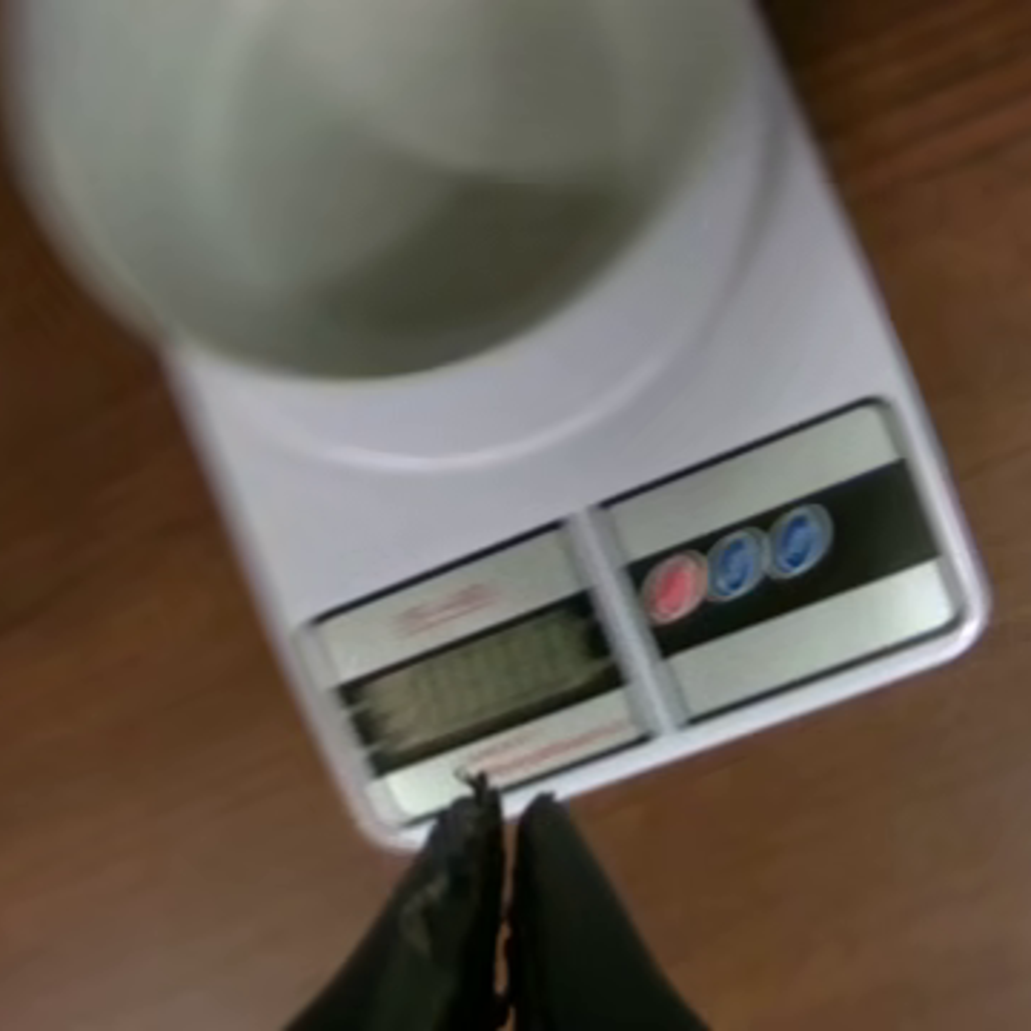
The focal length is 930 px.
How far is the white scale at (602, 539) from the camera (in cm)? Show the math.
Physical size: about 15.3 cm
Edges: (251, 572), (879, 308)
Size in the image = sqrt((879 - 251)^2 + (572 - 308)^2) = 681 px
Distance = focal length * physical size / size in the image = 930 * 15.3 / 681 = 20.9 cm
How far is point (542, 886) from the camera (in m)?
0.074
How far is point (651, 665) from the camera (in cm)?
21.2
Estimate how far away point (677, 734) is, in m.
0.213
